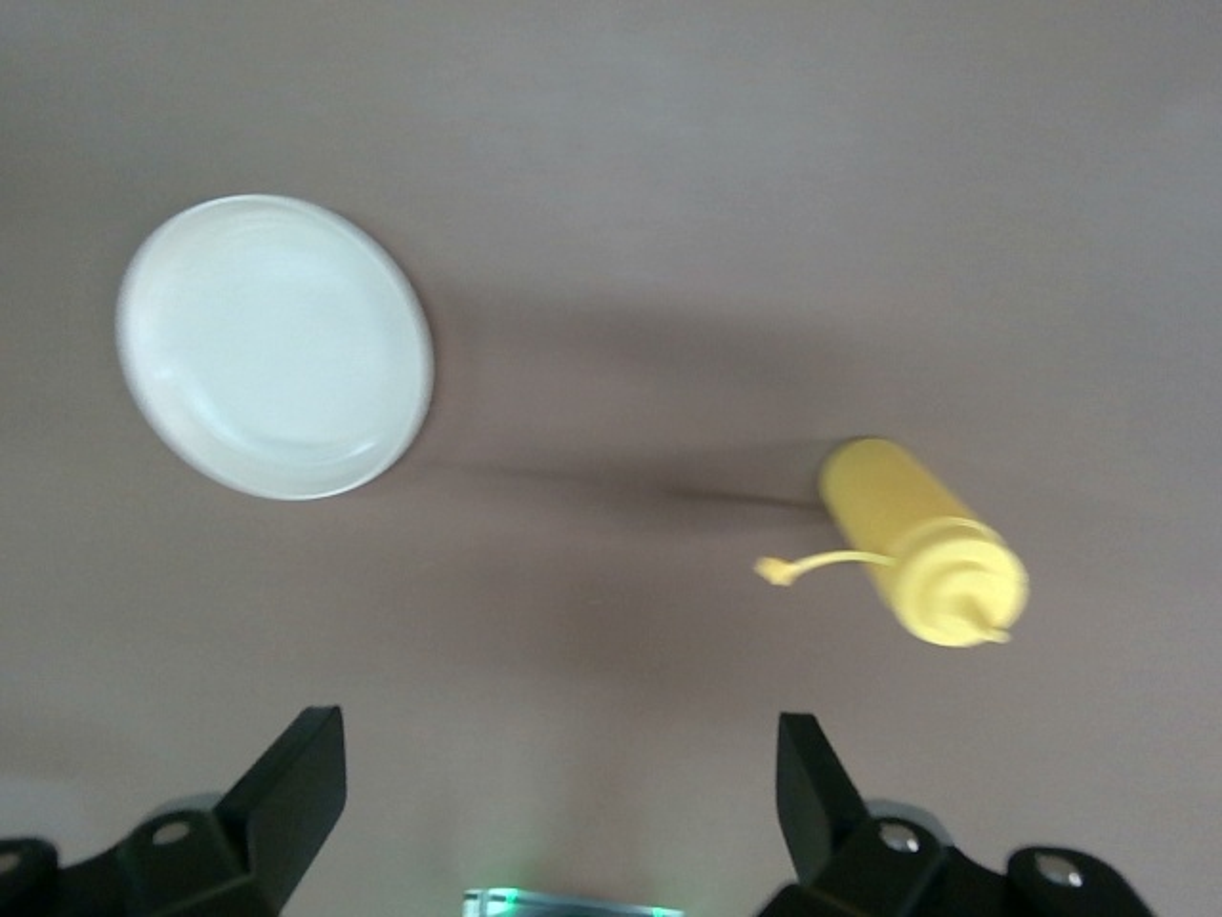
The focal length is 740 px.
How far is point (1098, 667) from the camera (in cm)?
57.0
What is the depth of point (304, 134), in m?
0.46
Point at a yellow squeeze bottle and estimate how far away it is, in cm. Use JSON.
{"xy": [944, 572], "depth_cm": 36.0}
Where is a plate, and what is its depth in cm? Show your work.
Position in the image: (273, 333)
Endpoints: (157, 230), (391, 463)
Size in pixels = √((391 − 157)² + (463 − 230)²) = 330 px
Physical size ≈ 20.2 cm
Distance from the camera = focal length × physical size / size in pixels = 740 × 20.2 / 330 = 45.3 cm
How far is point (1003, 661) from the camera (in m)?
0.57
